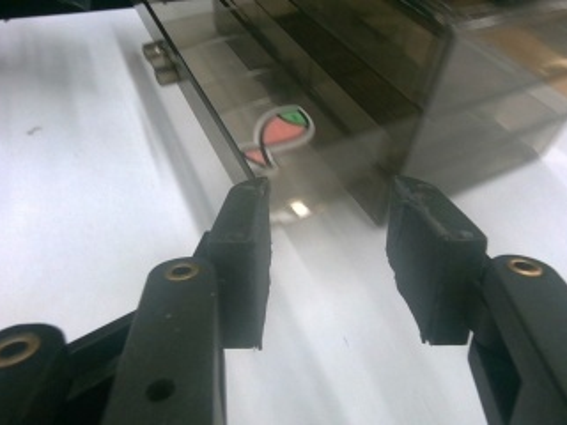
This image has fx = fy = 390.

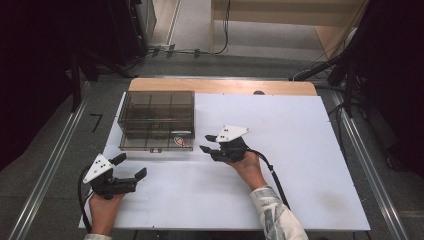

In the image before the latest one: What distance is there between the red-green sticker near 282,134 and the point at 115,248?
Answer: About 9.6 centimetres, straight-line.
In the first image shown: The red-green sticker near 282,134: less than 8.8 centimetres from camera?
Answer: No.
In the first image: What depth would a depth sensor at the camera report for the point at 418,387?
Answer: It's 15.0 centimetres away.
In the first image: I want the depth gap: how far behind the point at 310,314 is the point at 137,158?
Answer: The point at 137,158 is farther by 6.0 centimetres.
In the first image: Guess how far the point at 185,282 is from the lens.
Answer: Close to 7.0 centimetres.
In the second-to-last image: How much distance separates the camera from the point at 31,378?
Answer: The camera is 5.4 centimetres from the point at 31,378.
